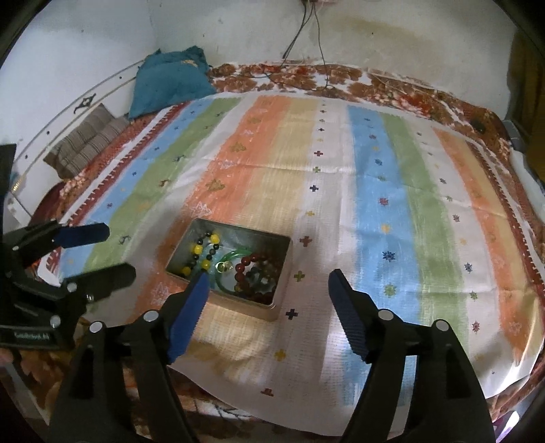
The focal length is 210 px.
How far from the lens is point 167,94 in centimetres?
68.3

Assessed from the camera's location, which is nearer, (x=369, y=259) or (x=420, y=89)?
(x=369, y=259)

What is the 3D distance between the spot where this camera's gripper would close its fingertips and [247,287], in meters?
0.154

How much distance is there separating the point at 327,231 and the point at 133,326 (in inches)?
11.79

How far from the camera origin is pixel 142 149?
0.542 m

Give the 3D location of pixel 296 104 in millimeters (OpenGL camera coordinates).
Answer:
(82, 394, -617)

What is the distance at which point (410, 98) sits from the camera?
0.636 m

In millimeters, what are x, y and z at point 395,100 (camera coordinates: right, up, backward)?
(510, 504, -646)

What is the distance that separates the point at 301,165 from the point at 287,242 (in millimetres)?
229

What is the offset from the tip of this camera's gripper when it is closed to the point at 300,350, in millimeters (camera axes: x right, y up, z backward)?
(33, -116, -87)

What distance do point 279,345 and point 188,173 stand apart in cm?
38.5

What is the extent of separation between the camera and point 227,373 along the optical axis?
183 mm

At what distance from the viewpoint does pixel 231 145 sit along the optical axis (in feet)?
1.610

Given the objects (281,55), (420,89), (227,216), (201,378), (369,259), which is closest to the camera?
(201,378)

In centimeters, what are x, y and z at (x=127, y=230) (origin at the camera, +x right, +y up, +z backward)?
(-29.1, -1.6, -34.8)

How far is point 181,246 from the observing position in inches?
10.27

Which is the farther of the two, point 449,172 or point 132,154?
point 132,154

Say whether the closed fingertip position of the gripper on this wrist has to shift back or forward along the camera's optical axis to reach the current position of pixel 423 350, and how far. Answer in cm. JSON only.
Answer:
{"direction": "back", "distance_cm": 7.2}

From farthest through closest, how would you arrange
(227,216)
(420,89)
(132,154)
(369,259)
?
1. (420,89)
2. (132,154)
3. (227,216)
4. (369,259)

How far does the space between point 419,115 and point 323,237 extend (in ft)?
2.420

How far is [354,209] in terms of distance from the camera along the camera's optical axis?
0.349 meters

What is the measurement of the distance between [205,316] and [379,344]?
0.809ft

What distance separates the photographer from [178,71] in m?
0.684

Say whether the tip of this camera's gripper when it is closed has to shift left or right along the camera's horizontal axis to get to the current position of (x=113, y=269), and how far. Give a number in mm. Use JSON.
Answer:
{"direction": "left", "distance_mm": 102}

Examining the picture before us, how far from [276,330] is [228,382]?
92 mm

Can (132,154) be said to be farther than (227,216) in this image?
Yes

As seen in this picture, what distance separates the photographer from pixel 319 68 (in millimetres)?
770
